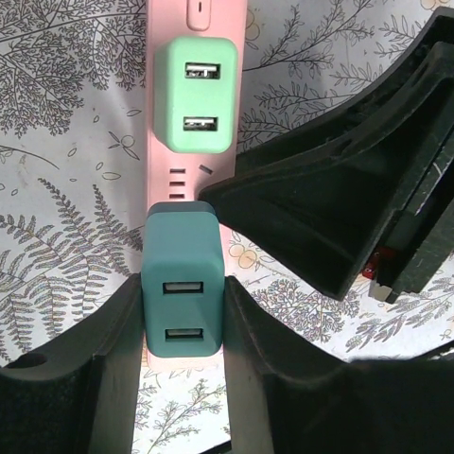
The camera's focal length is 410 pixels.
Input: What's the real length of the teal USB plug near x=182, y=255, longest dimension, in mm? No need to be exact.
Output: Approximately 53 millimetres
Input: What's the distance to the teal USB plug near x=182, y=255 from the camera position, in mm? No need to be exact.
Output: Approximately 122 millimetres
Input: Tell me how wide the teal USB plug near x=182, y=255 is. Answer in mm. No need to be exact.
Output: Approximately 25 millimetres
Input: Checking: how far is the pink power strip near x=182, y=172 from my camera right now, in mm? No need to be exact.
Output: Approximately 197 millimetres
